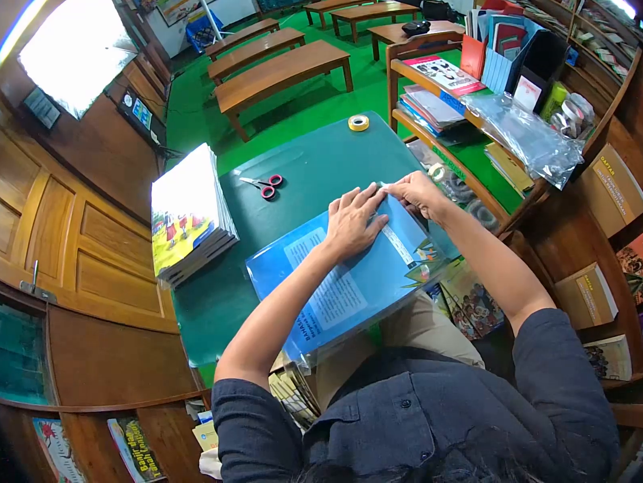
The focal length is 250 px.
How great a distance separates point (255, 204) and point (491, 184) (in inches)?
34.15

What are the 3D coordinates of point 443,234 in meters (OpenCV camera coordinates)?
(0.203, -0.012, 0.377)

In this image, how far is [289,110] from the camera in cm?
167.8

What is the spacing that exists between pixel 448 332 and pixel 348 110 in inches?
55.43

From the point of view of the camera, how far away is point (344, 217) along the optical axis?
39.9cm

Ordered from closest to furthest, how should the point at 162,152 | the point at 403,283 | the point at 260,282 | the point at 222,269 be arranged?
the point at 403,283 → the point at 260,282 → the point at 222,269 → the point at 162,152

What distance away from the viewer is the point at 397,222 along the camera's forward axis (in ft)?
1.32

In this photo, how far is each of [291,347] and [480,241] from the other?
0.33m

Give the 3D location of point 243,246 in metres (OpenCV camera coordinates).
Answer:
(-0.155, 0.009, 0.474)

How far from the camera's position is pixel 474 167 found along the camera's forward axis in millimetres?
800

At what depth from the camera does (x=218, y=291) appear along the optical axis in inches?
17.63

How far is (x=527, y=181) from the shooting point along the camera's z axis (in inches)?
25.87

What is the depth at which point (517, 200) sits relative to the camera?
30.52 inches

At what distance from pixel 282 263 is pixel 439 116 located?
0.82 meters

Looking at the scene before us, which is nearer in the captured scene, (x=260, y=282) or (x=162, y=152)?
(x=260, y=282)

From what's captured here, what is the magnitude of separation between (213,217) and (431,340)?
523 mm

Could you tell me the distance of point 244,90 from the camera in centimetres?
137.5

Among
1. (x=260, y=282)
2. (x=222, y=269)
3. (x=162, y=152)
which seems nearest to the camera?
(x=260, y=282)

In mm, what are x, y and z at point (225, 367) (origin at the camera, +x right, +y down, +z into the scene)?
(-122, 156, 263)

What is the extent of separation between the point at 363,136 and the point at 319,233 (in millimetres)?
265

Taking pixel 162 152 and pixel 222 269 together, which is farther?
pixel 162 152

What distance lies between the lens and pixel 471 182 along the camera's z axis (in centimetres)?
77.1
